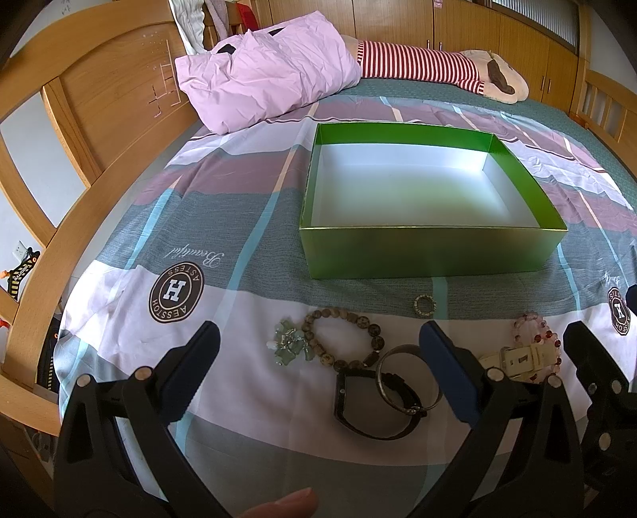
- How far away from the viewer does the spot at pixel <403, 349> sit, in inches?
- Roughly 7.1 in from the viewpoint.
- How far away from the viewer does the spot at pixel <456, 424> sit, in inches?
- Roughly 5.2 in from the viewpoint.
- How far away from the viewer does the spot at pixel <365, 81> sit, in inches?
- Roughly 28.8 in from the viewpoint.
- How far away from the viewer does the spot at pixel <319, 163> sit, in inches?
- Roughly 11.9 in from the viewpoint.
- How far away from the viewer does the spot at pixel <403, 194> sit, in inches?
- Roughly 11.6 in from the viewpoint.
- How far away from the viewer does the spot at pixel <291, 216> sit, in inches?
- Roughly 11.5 in from the viewpoint.
